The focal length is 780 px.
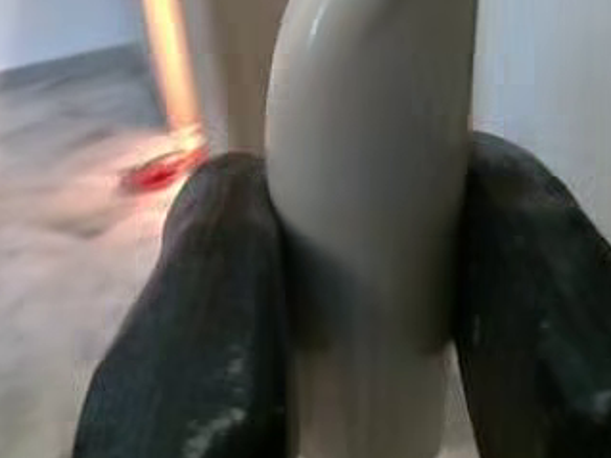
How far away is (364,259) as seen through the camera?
0.254 feet

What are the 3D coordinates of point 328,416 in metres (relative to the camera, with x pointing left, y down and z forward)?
(-0.003, 0.023, 0.095)

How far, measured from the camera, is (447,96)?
2.84 inches

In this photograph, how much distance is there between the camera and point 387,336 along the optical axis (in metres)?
0.09

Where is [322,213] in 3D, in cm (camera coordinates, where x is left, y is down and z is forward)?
(-0.2, -0.2, 7.5)

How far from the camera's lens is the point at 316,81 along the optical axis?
2.70 inches

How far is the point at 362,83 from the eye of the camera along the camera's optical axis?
0.07 m

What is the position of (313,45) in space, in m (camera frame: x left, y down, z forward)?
(-0.001, -0.016, 0.067)

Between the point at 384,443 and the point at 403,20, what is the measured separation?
0.05m

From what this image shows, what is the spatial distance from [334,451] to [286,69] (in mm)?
52

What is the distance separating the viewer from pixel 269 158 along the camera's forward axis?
79 millimetres

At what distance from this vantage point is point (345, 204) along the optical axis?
7.4 centimetres

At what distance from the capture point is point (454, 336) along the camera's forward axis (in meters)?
0.09

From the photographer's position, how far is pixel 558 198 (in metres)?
0.08
